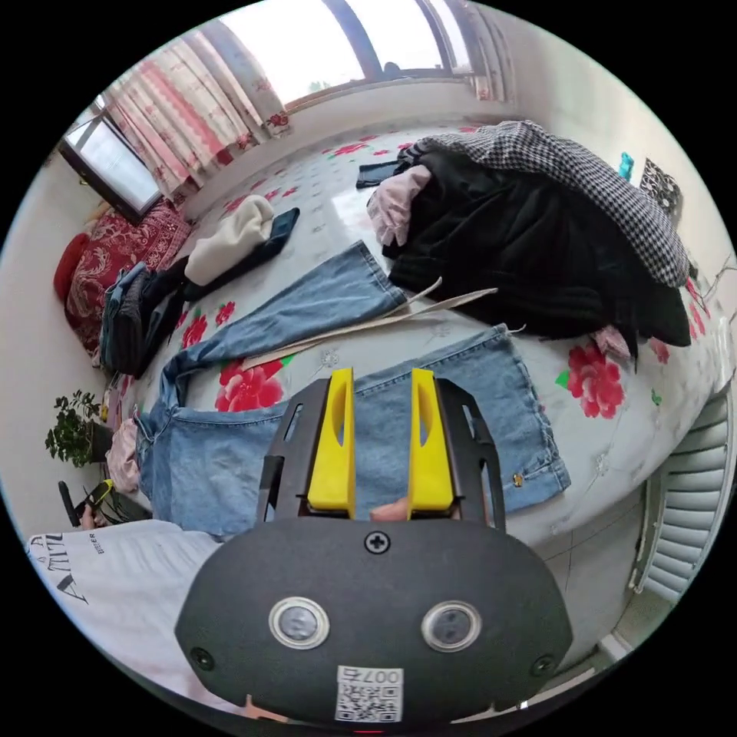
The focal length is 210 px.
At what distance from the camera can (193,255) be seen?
1.436 feet

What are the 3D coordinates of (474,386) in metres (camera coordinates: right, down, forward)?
(0.134, 0.014, 0.255)

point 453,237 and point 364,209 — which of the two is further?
point 364,209

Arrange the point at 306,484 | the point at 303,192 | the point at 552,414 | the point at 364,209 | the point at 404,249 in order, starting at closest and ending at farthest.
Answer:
the point at 306,484
the point at 552,414
the point at 404,249
the point at 364,209
the point at 303,192

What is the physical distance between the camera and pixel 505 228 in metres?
0.232

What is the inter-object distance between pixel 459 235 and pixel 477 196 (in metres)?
0.099

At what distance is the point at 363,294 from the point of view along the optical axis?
13.78 inches

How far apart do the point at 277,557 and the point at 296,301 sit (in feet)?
1.367

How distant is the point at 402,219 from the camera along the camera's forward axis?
12.13 inches

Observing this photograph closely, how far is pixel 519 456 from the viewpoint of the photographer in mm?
213

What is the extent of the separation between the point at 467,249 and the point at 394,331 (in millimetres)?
165

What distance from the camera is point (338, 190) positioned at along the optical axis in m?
0.538

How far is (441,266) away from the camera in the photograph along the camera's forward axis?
283 mm

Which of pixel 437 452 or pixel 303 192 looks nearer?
pixel 437 452

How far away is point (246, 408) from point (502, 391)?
40.9 centimetres

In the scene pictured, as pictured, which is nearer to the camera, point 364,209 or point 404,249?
point 404,249

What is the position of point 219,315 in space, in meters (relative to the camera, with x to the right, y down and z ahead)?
(-0.403, -0.161, 0.478)

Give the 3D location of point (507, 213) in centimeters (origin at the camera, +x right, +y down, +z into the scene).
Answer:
(20.6, -24.2, 22.5)

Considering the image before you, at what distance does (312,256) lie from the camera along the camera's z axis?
438 millimetres

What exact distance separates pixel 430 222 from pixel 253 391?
16.93 inches

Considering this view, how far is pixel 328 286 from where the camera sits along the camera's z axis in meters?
0.382

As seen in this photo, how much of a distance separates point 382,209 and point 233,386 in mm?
445

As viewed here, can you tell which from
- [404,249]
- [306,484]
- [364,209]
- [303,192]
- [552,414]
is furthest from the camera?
[303,192]
